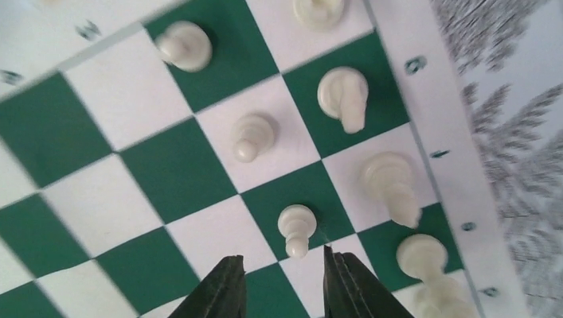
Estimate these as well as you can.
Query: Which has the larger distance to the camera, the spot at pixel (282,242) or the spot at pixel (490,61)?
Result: the spot at pixel (282,242)
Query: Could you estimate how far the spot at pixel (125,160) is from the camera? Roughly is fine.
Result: 139 mm
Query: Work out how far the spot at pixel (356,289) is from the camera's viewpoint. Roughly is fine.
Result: 72 mm
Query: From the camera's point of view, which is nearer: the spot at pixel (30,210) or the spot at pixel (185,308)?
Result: the spot at pixel (185,308)
